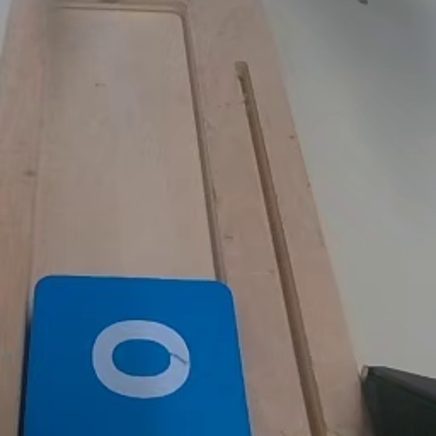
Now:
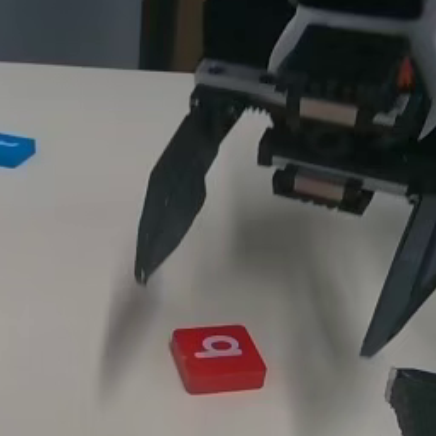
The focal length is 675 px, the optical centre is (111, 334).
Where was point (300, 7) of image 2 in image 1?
out of view
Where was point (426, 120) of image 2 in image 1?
out of view
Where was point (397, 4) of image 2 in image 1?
out of view
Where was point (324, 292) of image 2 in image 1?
out of view
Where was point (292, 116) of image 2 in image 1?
out of view
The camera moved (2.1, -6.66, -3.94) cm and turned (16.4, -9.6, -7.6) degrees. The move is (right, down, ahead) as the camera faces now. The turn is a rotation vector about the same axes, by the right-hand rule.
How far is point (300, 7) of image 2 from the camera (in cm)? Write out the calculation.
Same point in image 1: out of view, so can't triangulate
Estimated depth ≈ 20.9 cm
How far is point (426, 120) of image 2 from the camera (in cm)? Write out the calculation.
Same point in image 1: out of view, so can't triangulate
Estimated depth ≈ 21.7 cm
